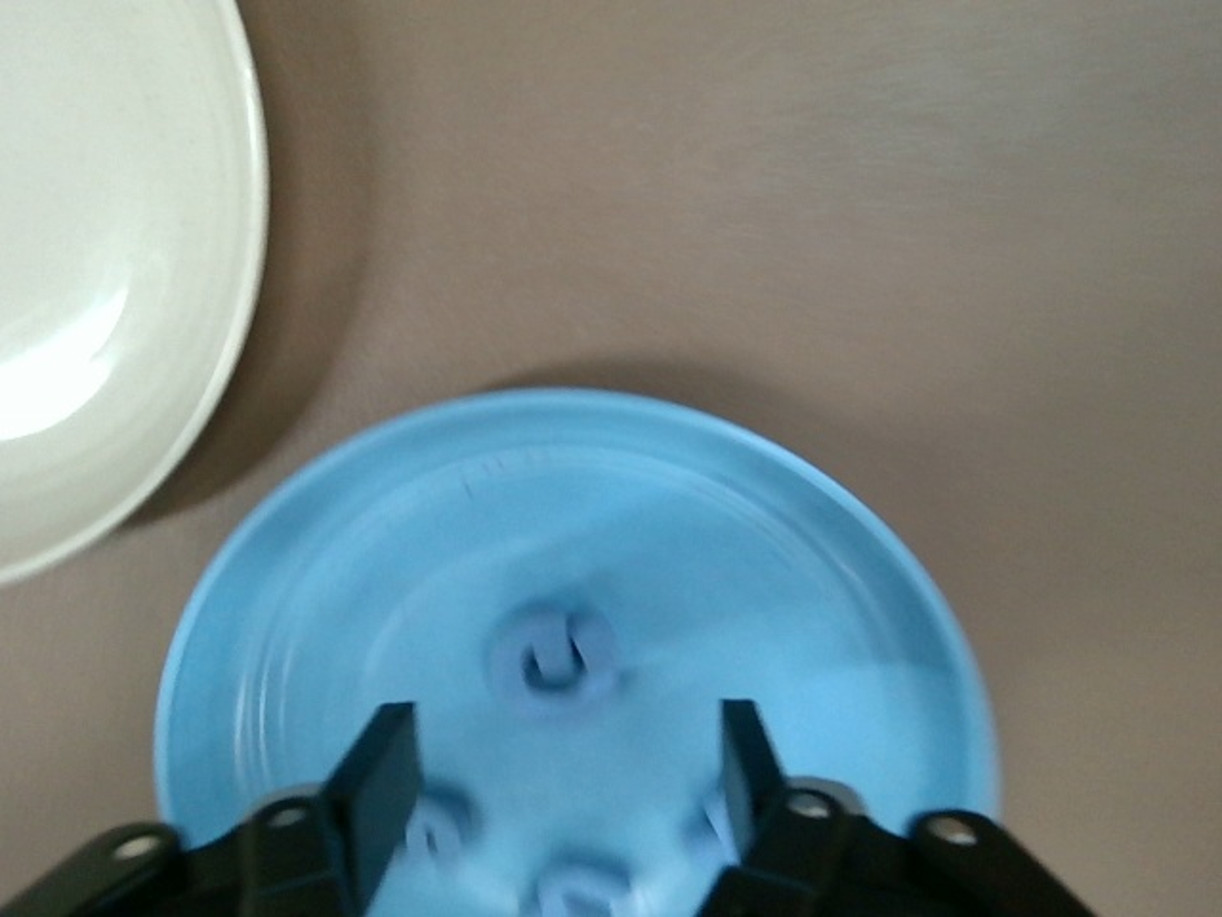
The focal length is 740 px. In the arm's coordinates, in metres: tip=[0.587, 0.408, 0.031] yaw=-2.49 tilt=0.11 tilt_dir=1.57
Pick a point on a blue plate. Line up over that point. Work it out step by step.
Blue plate: pixel (562, 572)
Where the gripper would land: (578, 671)
Gap right in the image ≈ -0.004 m
Gap up in the image ≈ 0.026 m
Image right, in the arm's axes = (cos(yaw), sin(yaw)) = (cos(-2.49), sin(-2.49)) = (-0.795, -0.606)
Image up, in the arm's axes = (-sin(yaw), cos(yaw)) = (0.606, -0.795)
Move = gap right · image right + gap up · image up = -0.004 · (-0.795, -0.606) + 0.026 · (0.606, -0.795) = (0.019, -0.018) m
New position = tip + move = (0.587, 0.408) + (0.019, -0.018) = (0.606, 0.390) m
Length of the move = √(0.019² + (-0.018)²) = 0.026 m
Lined up to begin with (within 0.02 m)? 0.026 ≥ 0.02, so no
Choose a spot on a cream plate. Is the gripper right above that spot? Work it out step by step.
Cream plate: pixel (134, 151)
Where the gripper would land: (578, 671)
Gap right in the image ≈ -0.099 m
Gap up in the image ≈ 0.129 m
Image right, in the arm's axes = (cos(yaw), sin(yaw)) = (cos(-2.49), sin(-2.49)) = (-0.795, -0.606)
Image up, in the arm's axes = (-sin(yaw), cos(yaw)) = (0.606, -0.795)
Move = gap right · image right + gap up · image up = -0.099 · (-0.795, -0.606) + 0.129 · (0.606, -0.795) = (0.157, -0.043) m
New position = tip + move = (0.587, 0.408) + (0.157, -0.043) = (0.744, 0.365) m
Length of the move = √(0.157² + (-0.043)²) = 0.163 m
Lined up (within 0.02 m)? 0.163 ≥ 0.02, so no
